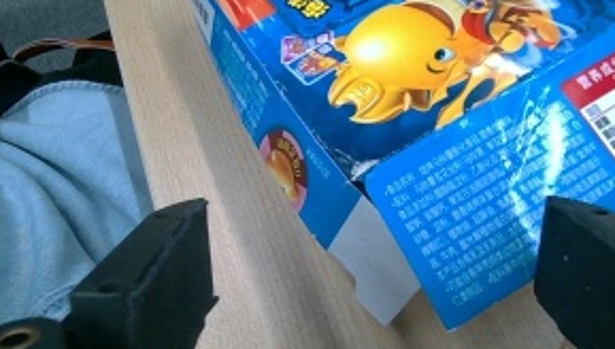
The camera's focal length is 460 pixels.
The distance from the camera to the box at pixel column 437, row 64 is 125 millimeters.
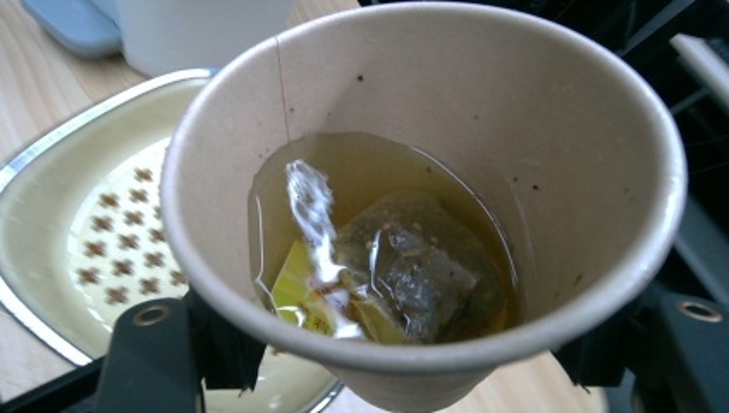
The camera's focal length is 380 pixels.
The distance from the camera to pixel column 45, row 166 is 132 millimeters.
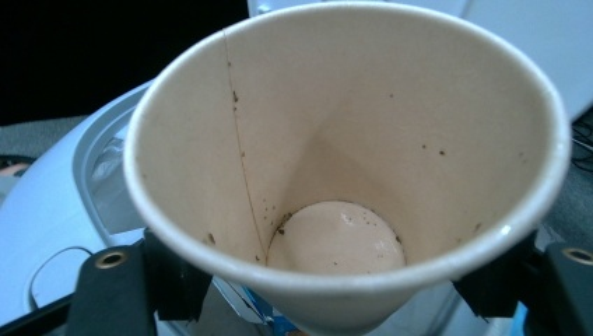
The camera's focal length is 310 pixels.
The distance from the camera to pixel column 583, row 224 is 1188 millimeters.
